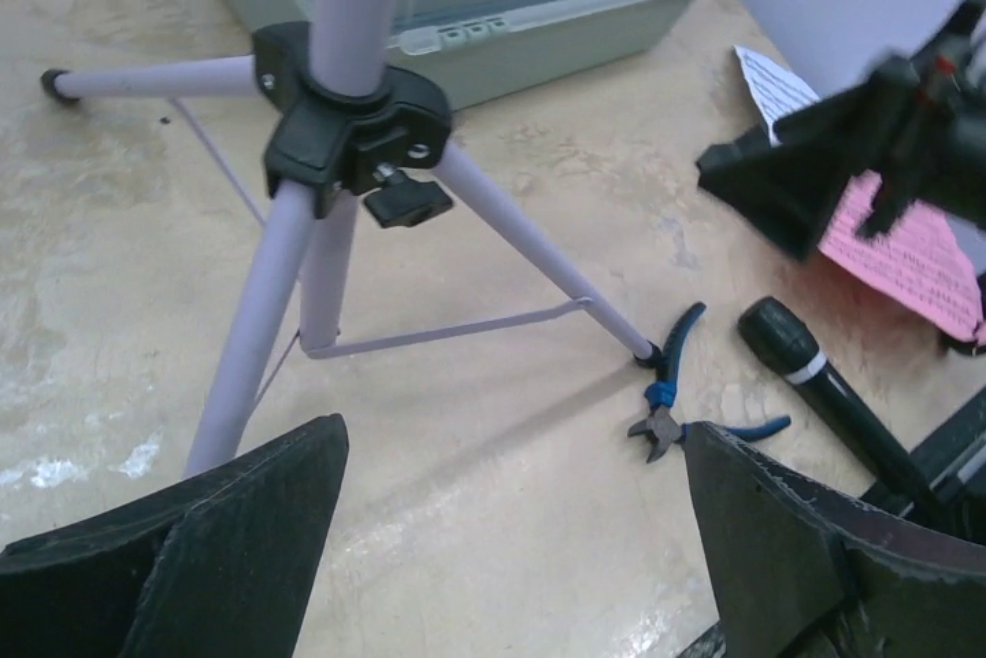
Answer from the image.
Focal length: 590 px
[INFO] jaw tip to the lilac tripod leg at (288, 229) distance: 0.09 m
[INFO] jaw tip to the black microphone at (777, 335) distance: 0.39 m
